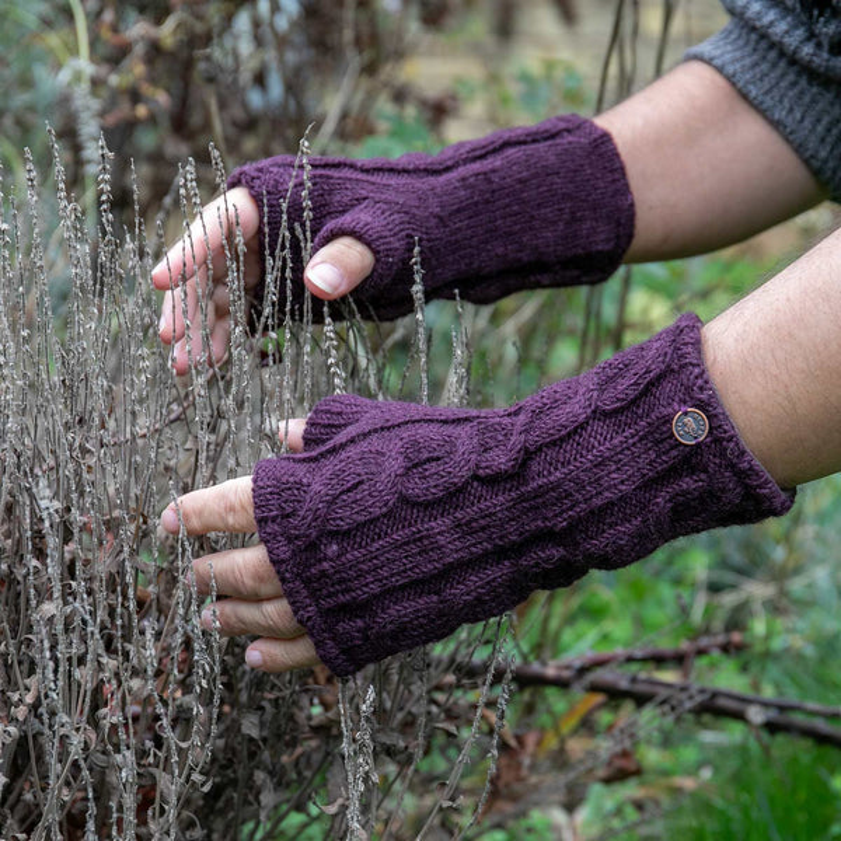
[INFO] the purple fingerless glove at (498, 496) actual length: 195 millimetres
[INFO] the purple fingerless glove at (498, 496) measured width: 78 millimetres
